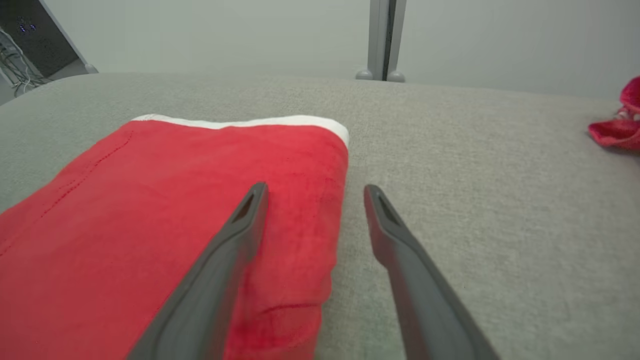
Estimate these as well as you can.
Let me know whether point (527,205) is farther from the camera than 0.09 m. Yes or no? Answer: Yes.
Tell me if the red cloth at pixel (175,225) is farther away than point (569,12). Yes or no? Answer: No.
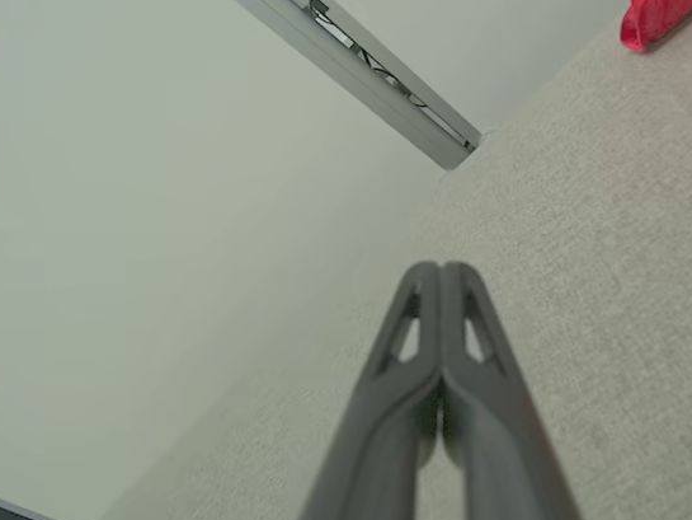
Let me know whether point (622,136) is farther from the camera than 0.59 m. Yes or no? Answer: No.
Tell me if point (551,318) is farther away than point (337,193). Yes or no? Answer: No.
